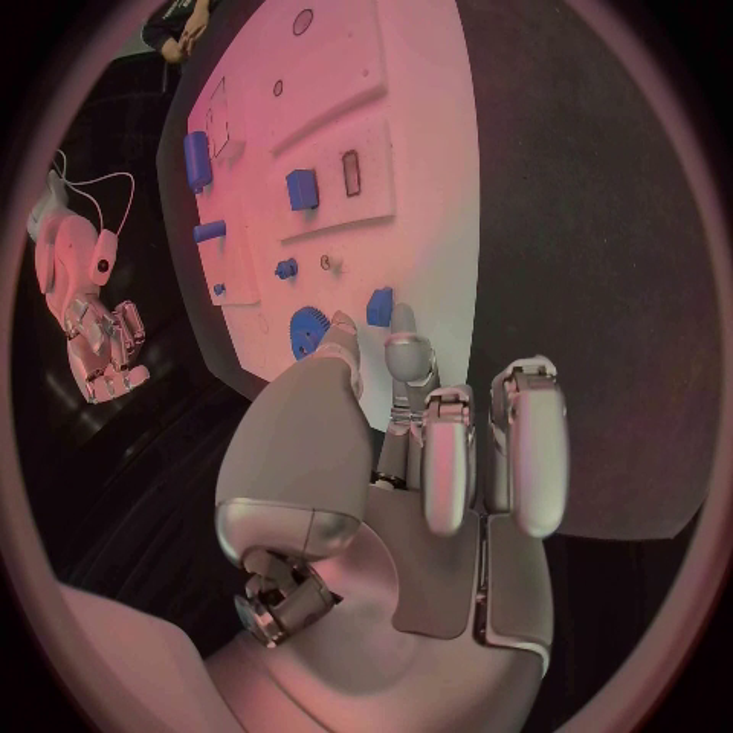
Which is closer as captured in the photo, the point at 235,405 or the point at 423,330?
the point at 423,330

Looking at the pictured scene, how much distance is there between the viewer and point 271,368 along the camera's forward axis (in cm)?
28.3

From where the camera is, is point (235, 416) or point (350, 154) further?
point (235, 416)

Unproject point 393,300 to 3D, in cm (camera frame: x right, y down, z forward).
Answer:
(1.6, -4.0, 14.9)

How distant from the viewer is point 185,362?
2.520 feet

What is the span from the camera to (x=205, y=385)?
2.888ft

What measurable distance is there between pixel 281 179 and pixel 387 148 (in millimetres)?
95

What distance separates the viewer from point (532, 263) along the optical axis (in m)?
0.095

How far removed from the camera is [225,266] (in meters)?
0.225

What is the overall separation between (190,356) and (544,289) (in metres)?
1.200

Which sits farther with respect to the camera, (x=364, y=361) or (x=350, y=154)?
(x=364, y=361)

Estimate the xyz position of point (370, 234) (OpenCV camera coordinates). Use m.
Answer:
(-0.001, -0.076, 0.136)

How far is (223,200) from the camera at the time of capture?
0.622 ft

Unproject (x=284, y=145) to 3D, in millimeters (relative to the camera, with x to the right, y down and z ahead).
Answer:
(-72, -149, 127)

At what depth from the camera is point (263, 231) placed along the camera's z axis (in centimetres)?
18.0

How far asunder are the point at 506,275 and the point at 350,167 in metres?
0.114

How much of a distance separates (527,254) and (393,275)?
9.0cm

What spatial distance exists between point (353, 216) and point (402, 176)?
39mm

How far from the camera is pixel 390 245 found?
0.434 feet

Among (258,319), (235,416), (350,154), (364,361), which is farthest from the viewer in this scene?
(235,416)

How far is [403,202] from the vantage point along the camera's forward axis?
0.115m

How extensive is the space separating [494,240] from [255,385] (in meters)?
0.380

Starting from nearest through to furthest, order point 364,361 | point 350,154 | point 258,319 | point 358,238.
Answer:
point 350,154
point 358,238
point 364,361
point 258,319
